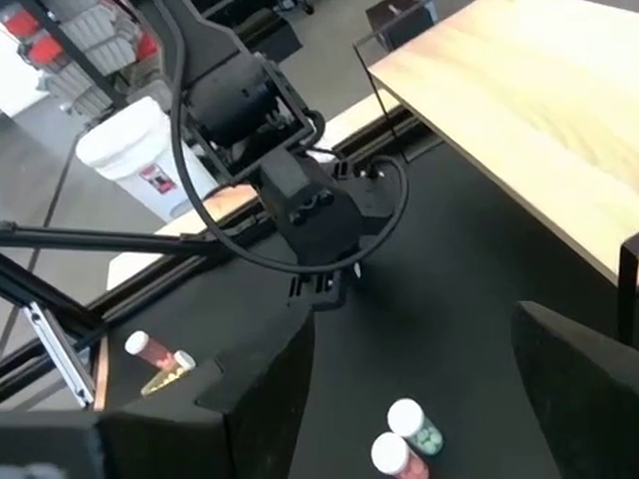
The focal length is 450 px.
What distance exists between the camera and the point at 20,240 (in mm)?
576

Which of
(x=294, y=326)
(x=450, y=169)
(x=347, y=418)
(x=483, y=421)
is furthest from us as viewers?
(x=450, y=169)

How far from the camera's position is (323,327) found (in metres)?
0.495

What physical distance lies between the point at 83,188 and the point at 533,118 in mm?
3737

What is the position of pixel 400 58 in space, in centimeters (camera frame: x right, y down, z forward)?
(9.3, -20.6, 49.9)

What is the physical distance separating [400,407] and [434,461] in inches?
2.63

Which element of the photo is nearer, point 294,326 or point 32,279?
point 294,326

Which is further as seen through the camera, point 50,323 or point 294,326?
point 50,323

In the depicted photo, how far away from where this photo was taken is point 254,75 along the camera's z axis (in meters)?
0.321

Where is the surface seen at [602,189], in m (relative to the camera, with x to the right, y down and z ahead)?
(0.177, -0.031, 0.260)

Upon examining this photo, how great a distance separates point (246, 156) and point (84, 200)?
11.225ft

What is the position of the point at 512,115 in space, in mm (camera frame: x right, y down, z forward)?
(157, -101, 347)

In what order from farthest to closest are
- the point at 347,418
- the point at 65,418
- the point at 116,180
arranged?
the point at 116,180
the point at 347,418
the point at 65,418

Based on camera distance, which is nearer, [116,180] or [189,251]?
[189,251]

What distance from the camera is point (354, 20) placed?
349.5 cm

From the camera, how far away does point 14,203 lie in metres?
4.001

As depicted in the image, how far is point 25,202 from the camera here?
390.4cm

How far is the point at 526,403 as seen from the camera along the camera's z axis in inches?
13.33

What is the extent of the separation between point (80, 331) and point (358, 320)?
0.439m

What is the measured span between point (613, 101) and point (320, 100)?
267.1cm

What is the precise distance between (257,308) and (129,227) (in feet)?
7.957

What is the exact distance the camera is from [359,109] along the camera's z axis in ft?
2.483

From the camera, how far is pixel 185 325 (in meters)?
0.613
